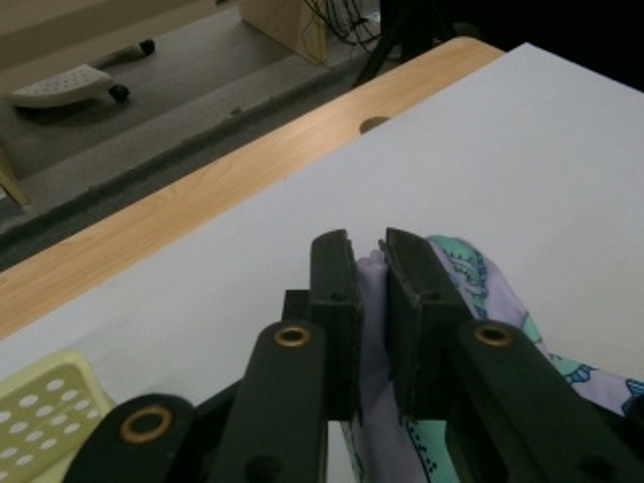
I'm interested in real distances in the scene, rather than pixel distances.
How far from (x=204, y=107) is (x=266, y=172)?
1202 mm

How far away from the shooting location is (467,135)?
1.537 feet

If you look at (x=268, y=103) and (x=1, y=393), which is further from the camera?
(x=268, y=103)

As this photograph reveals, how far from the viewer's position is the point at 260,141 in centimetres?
51.5

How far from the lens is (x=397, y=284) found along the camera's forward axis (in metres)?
0.090

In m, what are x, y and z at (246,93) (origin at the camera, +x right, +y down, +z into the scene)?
(-0.276, -0.541, 1.595)

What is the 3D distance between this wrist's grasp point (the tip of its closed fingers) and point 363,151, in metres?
0.365

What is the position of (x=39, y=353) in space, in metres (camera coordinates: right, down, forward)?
(-0.222, 0.088, 0.341)

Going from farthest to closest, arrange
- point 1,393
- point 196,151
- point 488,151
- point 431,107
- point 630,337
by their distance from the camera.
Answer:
point 196,151, point 431,107, point 488,151, point 630,337, point 1,393

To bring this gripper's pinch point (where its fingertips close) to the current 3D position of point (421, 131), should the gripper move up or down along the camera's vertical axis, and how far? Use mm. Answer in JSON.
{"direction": "up", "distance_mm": 127}

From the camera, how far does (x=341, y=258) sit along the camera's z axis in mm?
97

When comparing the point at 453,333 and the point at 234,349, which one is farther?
the point at 234,349

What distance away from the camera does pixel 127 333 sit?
1.142 feet

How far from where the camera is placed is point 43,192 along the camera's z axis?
4.387 feet

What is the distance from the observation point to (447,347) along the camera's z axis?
7.5 cm

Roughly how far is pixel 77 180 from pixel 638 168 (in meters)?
1.433

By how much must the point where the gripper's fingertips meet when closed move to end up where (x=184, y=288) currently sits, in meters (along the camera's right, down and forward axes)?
(-0.127, 0.033, 0.257)

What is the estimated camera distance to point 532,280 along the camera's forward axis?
0.353 m

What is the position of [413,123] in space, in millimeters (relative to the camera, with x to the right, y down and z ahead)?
(102, -131, 487)

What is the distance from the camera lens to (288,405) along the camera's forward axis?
5.6 centimetres

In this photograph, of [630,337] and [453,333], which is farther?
[630,337]

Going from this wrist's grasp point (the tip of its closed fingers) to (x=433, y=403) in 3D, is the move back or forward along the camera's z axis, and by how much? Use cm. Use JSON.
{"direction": "back", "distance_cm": 3.4}

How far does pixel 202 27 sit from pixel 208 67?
345 mm

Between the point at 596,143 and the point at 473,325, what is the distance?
0.469 meters

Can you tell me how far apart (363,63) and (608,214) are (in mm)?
1441

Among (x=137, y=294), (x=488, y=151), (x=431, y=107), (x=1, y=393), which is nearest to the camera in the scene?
(x=1, y=393)

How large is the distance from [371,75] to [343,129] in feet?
3.337
